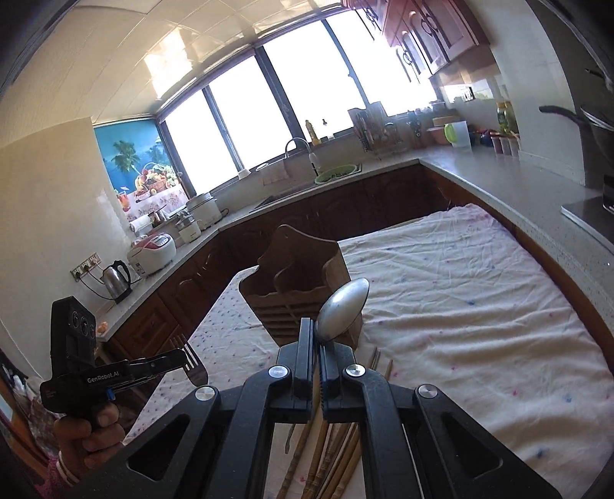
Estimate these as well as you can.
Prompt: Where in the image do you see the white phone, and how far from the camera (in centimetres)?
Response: I don't see the white phone anywhere in the frame.

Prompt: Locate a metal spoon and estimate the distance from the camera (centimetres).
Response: (344, 308), 10 cm

